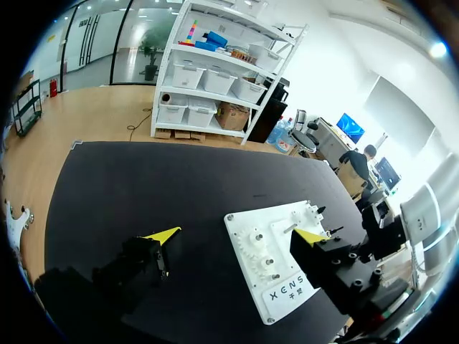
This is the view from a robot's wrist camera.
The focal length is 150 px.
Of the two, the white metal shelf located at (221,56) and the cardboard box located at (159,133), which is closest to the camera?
The white metal shelf, I think.
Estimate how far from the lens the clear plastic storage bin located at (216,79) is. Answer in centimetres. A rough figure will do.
115 cm, roughly.
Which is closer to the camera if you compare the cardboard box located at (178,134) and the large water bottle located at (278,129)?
The cardboard box is in front.
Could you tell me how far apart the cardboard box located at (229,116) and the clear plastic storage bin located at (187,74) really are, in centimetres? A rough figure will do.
66 cm
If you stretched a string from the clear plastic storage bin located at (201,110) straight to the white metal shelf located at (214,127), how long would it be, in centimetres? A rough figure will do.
Looks like 28 cm.
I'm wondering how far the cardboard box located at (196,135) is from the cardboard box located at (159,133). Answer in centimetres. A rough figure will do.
About 40 cm, straight-line.
